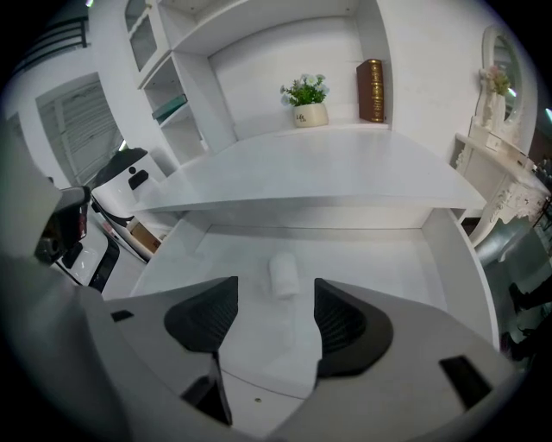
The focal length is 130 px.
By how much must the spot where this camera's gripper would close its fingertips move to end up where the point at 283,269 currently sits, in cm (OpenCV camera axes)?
(1.8, 3.0, 9.6)

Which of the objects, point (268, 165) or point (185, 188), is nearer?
point (268, 165)

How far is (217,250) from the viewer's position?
29.2 cm

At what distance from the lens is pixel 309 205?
0.16m

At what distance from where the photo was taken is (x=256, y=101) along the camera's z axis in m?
0.50

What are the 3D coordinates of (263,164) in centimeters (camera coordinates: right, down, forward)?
(-2.7, -11.4, 26.2)

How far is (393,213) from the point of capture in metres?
0.18

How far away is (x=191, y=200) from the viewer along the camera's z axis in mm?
230

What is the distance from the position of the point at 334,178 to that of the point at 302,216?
9.9cm

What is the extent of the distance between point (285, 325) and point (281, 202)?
17.8cm

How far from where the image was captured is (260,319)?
0.566 ft

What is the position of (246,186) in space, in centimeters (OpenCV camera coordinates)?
(-5.0, -5.2, 20.8)

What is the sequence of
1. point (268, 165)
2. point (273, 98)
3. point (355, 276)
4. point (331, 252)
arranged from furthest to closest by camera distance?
point (273, 98)
point (268, 165)
point (331, 252)
point (355, 276)

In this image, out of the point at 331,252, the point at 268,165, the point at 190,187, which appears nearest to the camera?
the point at 331,252

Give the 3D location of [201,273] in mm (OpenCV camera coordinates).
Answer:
(-170, 124, 259)

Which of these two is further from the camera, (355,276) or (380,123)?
(380,123)

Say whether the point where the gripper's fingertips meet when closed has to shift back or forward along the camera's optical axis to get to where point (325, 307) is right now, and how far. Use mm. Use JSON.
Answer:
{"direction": "back", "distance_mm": 37}

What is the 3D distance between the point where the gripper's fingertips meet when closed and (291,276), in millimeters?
99

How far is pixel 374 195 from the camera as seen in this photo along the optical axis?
12.6cm

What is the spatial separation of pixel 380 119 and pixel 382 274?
0.50 m

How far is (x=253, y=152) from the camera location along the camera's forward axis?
357 millimetres

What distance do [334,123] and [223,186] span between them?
43.9cm

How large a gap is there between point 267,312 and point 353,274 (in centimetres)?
15.0

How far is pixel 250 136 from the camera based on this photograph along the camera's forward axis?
2.063 feet

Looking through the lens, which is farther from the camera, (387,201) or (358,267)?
(358,267)

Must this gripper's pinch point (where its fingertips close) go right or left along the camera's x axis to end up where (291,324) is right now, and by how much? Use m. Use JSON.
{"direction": "right", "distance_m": 0.030}

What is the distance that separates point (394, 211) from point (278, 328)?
267 mm
